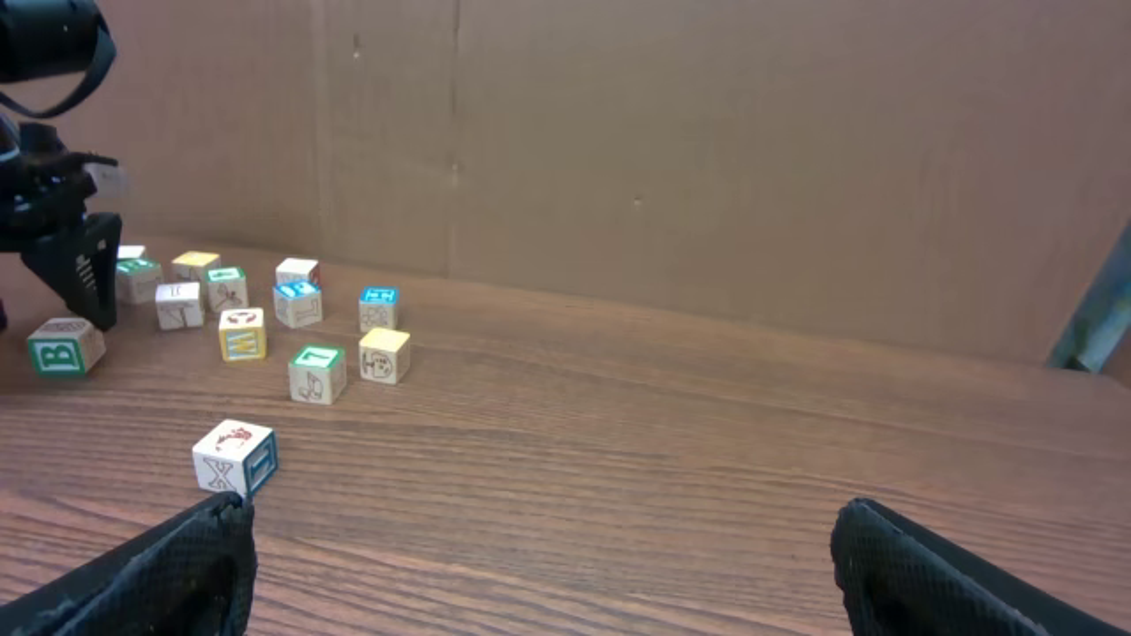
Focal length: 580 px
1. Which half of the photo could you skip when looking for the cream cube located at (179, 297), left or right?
right
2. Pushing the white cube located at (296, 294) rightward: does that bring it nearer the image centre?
yes
